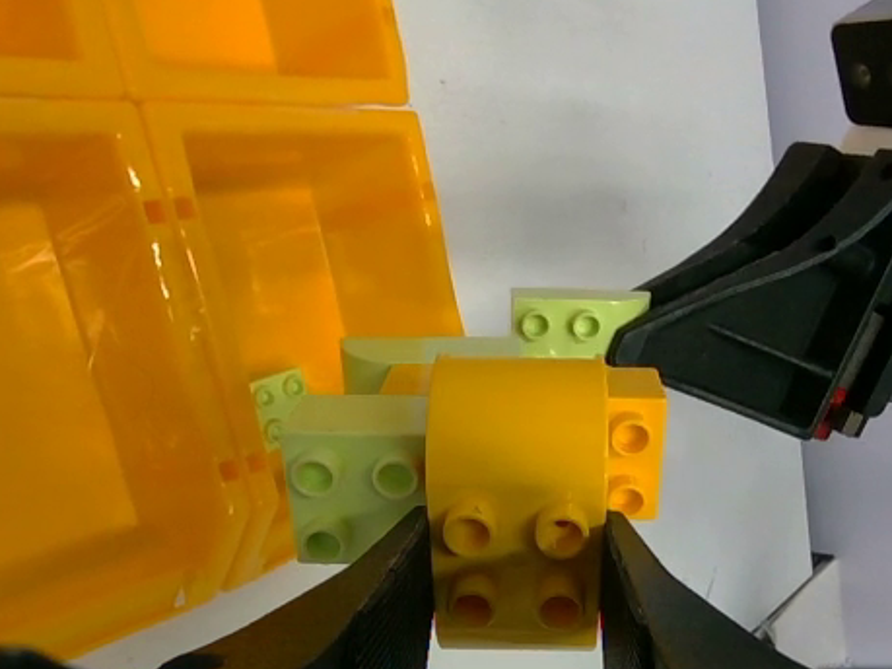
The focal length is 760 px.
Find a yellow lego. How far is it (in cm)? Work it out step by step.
Pixel: (517, 424)
Edge pixels: (516, 358), (516, 644)
Span in pixels = 644 − 358 = 286 px
True span ≈ 5.3 cm
Distance = focal length × true span ÷ span in pixels = 760 × 5.3 ÷ 286 = 14.1 cm
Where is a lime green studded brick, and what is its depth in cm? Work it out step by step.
Pixel: (560, 323)
Edge pixels: (512, 323), (626, 323)
Span in pixels = 626 − 512 = 114 px
True span ≈ 3.8 cm
Distance = focal length × true span ÷ span in pixels = 760 × 3.8 ÷ 114 = 25.3 cm
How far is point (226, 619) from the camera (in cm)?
33.9
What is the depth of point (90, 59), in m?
0.228
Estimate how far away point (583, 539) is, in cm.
13.1
